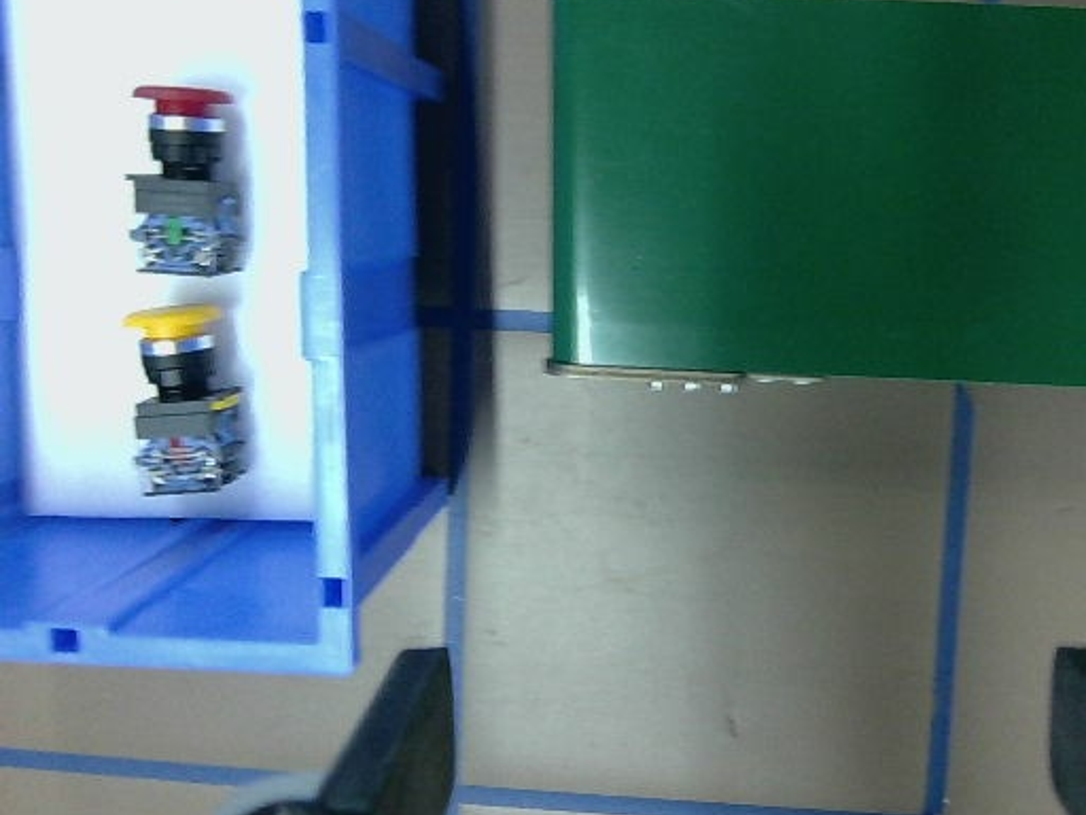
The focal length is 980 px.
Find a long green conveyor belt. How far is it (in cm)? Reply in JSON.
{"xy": [870, 187], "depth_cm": 39.5}
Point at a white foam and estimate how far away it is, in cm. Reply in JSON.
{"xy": [107, 18], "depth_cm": 42.8}
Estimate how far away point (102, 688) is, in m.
0.487
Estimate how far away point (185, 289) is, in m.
0.437
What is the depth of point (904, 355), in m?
0.398
